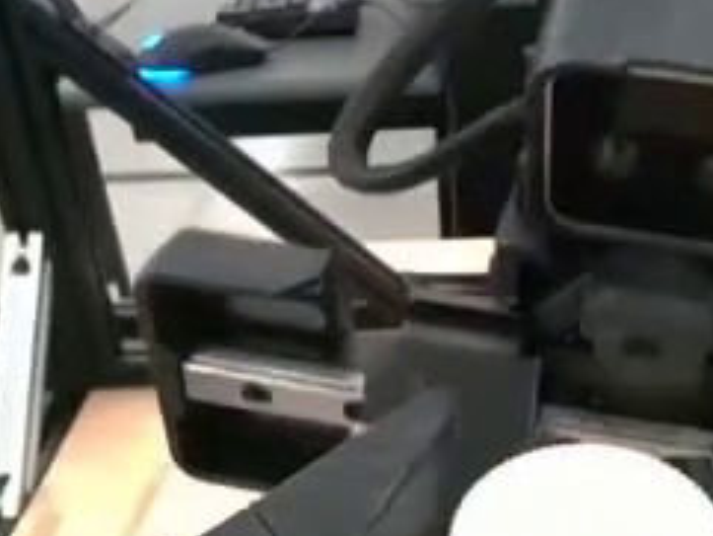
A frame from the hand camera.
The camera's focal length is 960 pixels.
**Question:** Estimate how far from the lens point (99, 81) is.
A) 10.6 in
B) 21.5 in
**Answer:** B) 21.5 in

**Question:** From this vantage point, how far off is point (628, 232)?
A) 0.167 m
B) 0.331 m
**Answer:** A) 0.167 m

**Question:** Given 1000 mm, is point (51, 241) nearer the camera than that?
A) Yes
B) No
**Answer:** A) Yes

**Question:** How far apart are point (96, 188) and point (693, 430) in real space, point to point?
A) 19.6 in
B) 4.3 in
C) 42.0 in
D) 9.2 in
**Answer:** A) 19.6 in

